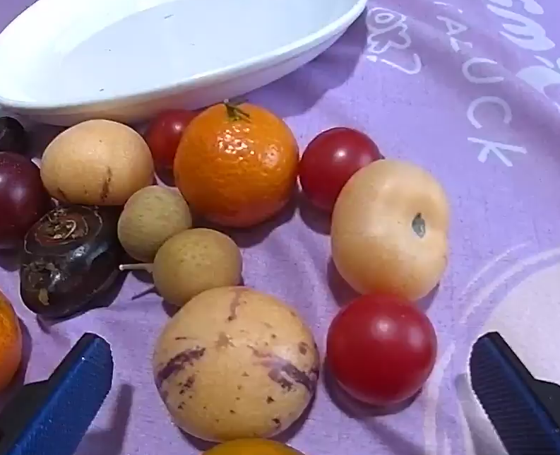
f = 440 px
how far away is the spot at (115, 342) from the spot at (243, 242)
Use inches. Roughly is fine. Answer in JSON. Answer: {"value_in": 2}
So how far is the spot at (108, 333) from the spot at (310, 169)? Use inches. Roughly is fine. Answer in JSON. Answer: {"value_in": 4}
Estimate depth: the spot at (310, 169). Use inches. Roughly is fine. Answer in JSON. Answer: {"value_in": 6}
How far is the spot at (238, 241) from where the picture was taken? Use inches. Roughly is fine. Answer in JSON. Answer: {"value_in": 6}
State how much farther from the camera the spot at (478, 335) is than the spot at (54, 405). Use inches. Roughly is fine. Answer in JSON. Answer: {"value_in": 2}
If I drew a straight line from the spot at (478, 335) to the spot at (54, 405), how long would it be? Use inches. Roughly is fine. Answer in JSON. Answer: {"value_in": 5}
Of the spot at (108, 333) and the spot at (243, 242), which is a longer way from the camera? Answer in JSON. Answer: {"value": "spot at (243, 242)"}
